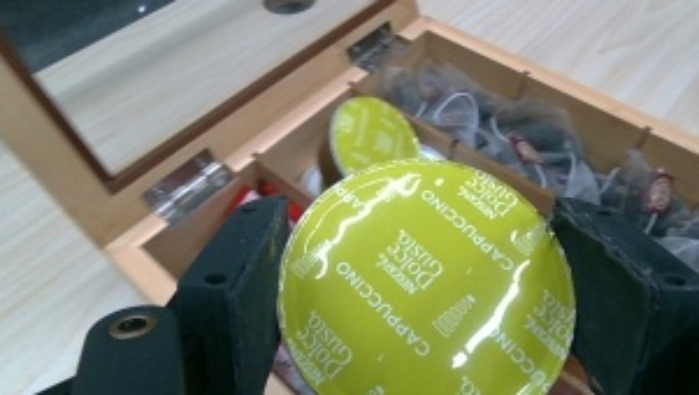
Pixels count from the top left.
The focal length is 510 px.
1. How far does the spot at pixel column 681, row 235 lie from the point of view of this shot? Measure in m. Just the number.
0.237
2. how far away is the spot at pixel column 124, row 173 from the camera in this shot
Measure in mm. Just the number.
226
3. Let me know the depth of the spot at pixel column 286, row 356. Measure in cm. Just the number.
18.2
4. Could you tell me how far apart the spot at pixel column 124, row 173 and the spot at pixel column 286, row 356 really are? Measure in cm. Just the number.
11.1
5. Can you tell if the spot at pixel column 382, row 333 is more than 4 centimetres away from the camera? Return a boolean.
True
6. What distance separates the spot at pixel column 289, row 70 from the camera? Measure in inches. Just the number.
10.6
